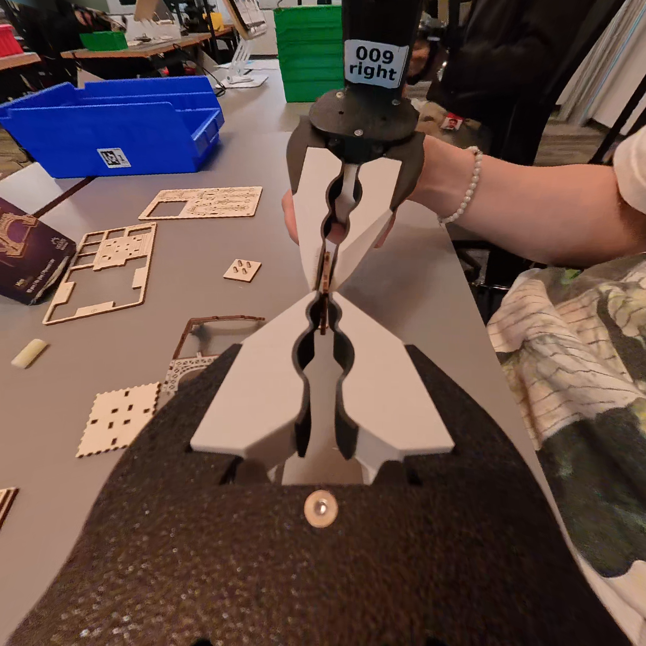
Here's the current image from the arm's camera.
<question>Any idea how far the spot at pixel x=527, y=352 is from the spot at pixel x=318, y=228 (m)?</question>
<answer>0.186</answer>
<question>Any idea how far the spot at pixel x=417, y=278 is from the spot at pixel x=330, y=196 (m)?</question>
<answer>0.151</answer>
<question>Any idea how far the spot at pixel x=455, y=356 is from the spot at pixel x=493, y=81 (m)?</question>
<answer>0.926</answer>
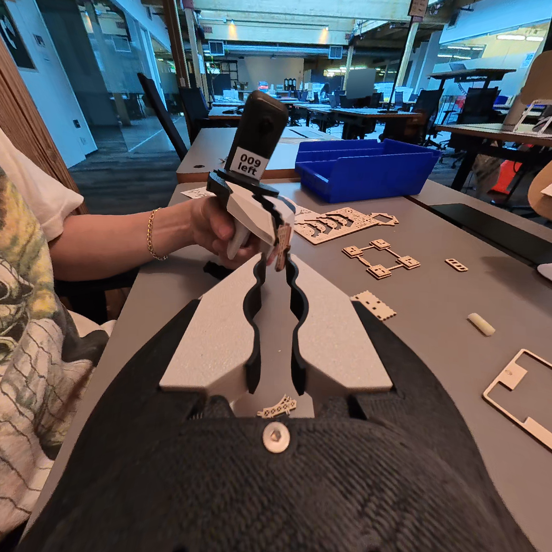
<question>Any idea how far the spot at pixel x=530, y=448 is from the spot at pixel x=440, y=9 (m)?</question>
<answer>8.299</answer>
<question>Any idea how far the spot at pixel x=134, y=187 is from the spot at pixel x=435, y=236 (m)?</question>
<answer>3.431</answer>
<question>Any idea how far the spot at pixel x=88, y=27 is from the spot at pixel x=255, y=358 (m)?</question>
<answer>6.245</answer>
